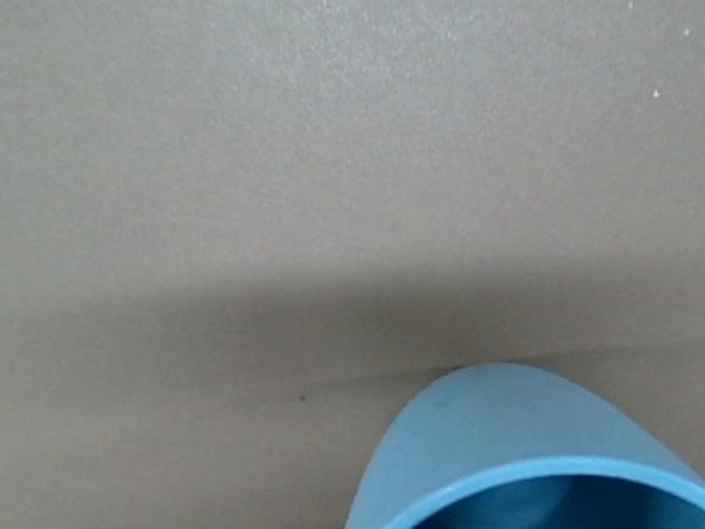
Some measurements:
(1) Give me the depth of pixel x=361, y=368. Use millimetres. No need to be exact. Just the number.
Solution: 212
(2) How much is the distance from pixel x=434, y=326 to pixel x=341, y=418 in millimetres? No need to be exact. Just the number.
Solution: 35
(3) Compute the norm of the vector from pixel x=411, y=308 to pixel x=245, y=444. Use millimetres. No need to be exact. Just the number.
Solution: 59
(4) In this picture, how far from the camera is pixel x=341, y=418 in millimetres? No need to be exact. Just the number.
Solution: 215
